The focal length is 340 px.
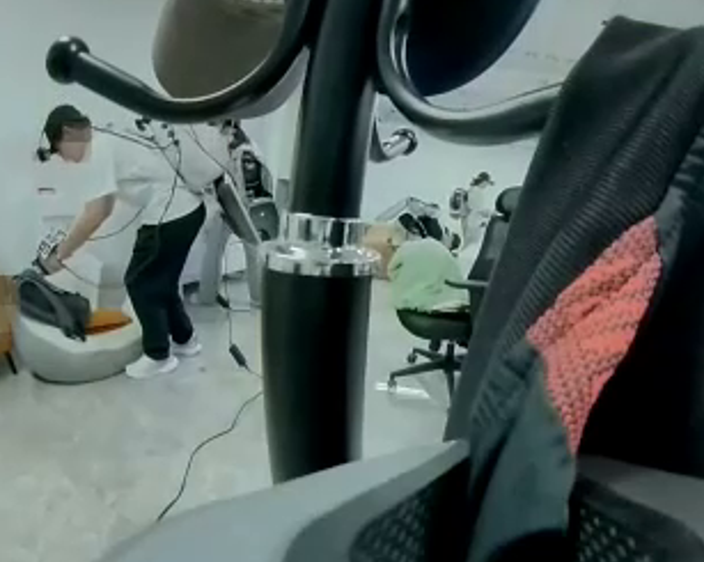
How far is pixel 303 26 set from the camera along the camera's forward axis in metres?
0.135

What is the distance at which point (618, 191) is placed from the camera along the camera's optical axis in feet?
0.214

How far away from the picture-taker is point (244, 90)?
0.463 feet

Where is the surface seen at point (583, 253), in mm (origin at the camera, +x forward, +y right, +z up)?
(70, 55, 7)

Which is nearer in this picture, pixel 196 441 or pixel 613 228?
pixel 613 228

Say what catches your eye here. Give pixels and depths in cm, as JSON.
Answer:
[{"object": "dark garment", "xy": [638, 246], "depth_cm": 6.1}]

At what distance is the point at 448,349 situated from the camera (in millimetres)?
1926

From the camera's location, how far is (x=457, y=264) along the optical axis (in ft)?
6.200

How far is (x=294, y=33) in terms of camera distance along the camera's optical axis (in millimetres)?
136

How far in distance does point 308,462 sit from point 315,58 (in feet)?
0.590

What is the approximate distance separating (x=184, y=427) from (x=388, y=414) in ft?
3.114

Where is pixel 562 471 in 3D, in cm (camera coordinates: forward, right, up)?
(6.2, 4.4, -4.5)

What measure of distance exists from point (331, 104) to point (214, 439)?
5.404ft

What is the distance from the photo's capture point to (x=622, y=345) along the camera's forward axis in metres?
0.060

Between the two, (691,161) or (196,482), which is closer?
(691,161)

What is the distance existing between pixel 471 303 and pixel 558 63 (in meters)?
3.338

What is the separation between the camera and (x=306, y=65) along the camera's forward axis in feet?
0.490

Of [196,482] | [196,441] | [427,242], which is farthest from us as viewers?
[427,242]
